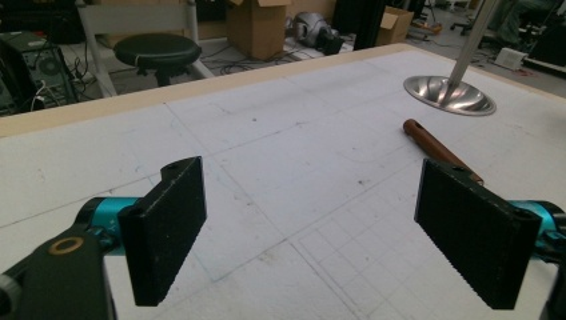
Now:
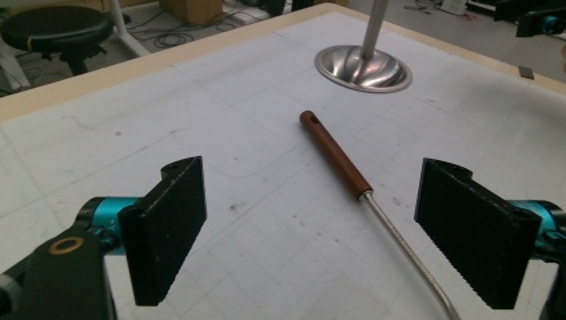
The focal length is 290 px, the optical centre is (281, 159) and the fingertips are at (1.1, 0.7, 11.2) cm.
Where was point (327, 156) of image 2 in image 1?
[434, 155]
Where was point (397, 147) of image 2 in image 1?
[493, 158]
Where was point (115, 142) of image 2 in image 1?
[253, 125]
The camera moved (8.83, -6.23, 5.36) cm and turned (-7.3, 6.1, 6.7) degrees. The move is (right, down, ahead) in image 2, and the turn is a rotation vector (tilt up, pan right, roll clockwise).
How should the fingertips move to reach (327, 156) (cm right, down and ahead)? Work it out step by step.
In image 1: (434, 155)
Lens distortion: small
Without the rotation = (434, 155) rotated by (7.3, -6.1, -6.7) degrees = (395, 103)
Shift in x = 395 − 327 = 68 px
Pixels from centre = 395 − 281 = 114 px
Depth = (focal length × move right − pixels from centre × move ahead) ÷ shift = (290 × 8.83 − 114 × 5.36) ÷ 68 = (2560.7 − 611.04) ÷ 68 = 1949.66 ÷ 68 = 28.7 cm
Right of the camera = (x − centre x) × depth ÷ focal length = (327 − 281) × 28.7 ÷ 290 = 4.6 cm
Down from the camera = (y − centre y) × depth ÷ focal length = (156 − 159) × 28.7 ÷ 290 = -0.3 cm
Offset = (right, down, depth) − fingertips = (4.6, -0.3, 28.7) − (1.1, 0.7, 11.2) = (3.5, -1.0, 17.5) cm
Would the fingertips close on that exact spot? no
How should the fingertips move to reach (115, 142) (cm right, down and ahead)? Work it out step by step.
In image 1: (253, 125)
Lens distortion: small
Without the rotation = (253, 125) rotated by (7.3, -6.1, -6.7) degrees = (214, 91)
Shift in x = 214 − 115 = 99 px
Pixels from centre = 214 − 281 = -67 px
Depth = (focal length × move right − pixels from centre × move ahead) ÷ shift = (290 × 8.83 − (-67) × 5.36) ÷ 99 = (2560.7 − (-359.12)) ÷ 99 = 2919.82 ÷ 99 = 29.5 cm
Right of the camera ≈ -17.1 cm
Down from the camera ≈ -1.8 cm
Offset = (right, down, depth) − fingertips = (-17.1, -1.8, 29.5) − (1.1, 0.7, 11.2) = (-18.2, -2.5, 18.3) cm
Would the fingertips close on that exact spot? no
